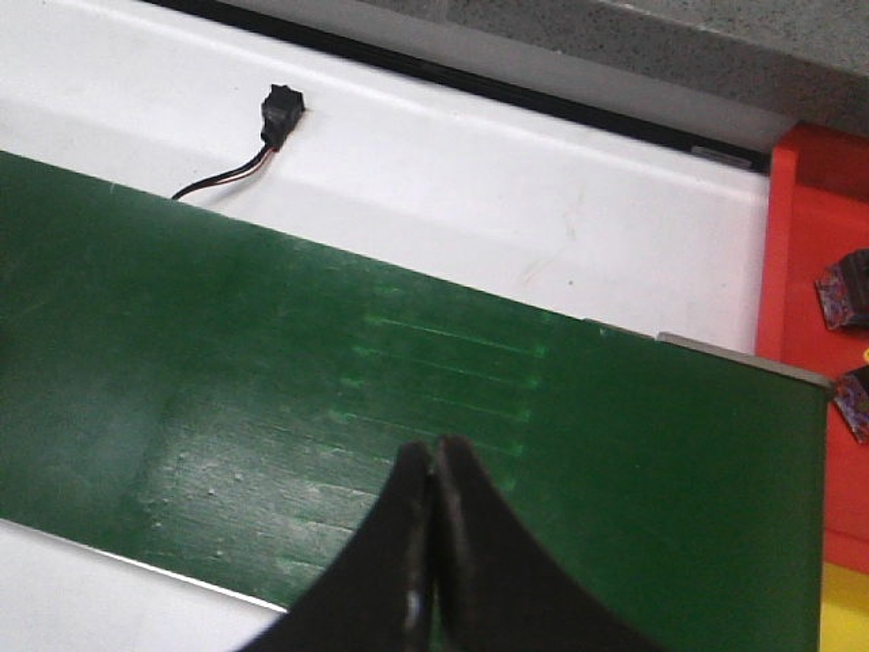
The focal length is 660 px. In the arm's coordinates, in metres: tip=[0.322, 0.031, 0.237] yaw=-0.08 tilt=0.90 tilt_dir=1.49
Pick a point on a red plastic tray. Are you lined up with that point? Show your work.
Red plastic tray: pixel (819, 193)
Going straight down, the gripper lands at: (443, 607)
Error right in the picture ≈ 0.239 m
Error up in the picture ≈ 0.235 m
Picture right, in the arm's axes = (cos(yaw), sin(yaw)) = (cos(-0.08), sin(-0.08)) = (0.997, -0.080)
Picture up, in the arm's axes = (-sin(yaw), cos(yaw)) = (0.080, 0.997)
Move = error right · picture right + error up · picture up = 0.239 · (0.997, -0.080) + 0.235 · (0.080, 0.997) = (0.257, 0.215) m
Target = tip + move = (0.322, 0.031) + (0.257, 0.215) = (0.579, 0.246) m
Length of the move = √(0.257² + 0.215²) = 0.335 m
Lined up (within 0.02 m)? 0.335 ≥ 0.02, so no
